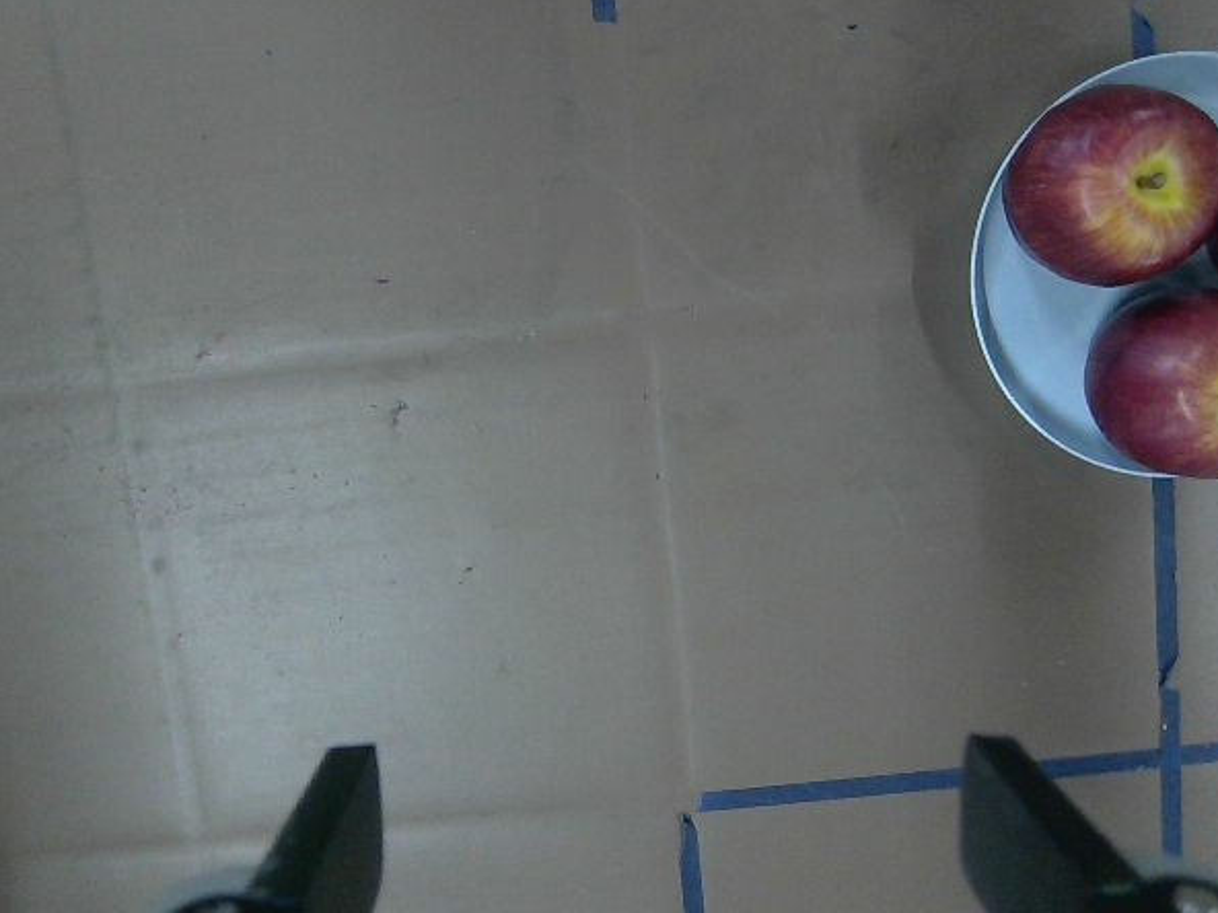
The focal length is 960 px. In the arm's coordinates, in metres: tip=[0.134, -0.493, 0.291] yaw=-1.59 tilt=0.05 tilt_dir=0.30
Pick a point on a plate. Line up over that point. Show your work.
Plate: pixel (1040, 317)
Going straight down, the gripper lands at: (635, 508)
Offset right in the picture ≈ 0.185 m
Offset up in the picture ≈ 0.085 m
Picture right, in the arm's axes = (cos(yaw), sin(yaw)) = (cos(-1.59), sin(-1.59)) = (-0.019, -1.000)
Picture up, in the arm's axes = (-sin(yaw), cos(yaw)) = (1.000, -0.019)
Move = offset right · picture right + offset up · picture up = 0.185 · (-0.019, -1.000) + 0.085 · (1.000, -0.019) = (0.081, -0.187) m
Goal = tip + move = (0.134, -0.493) + (0.081, -0.187) = (0.215, -0.680) m
Distance to move = √(0.081² + (-0.187)²) = 0.204 m
Already lined up (within 0.02 m)? 0.204 ≥ 0.02, so no
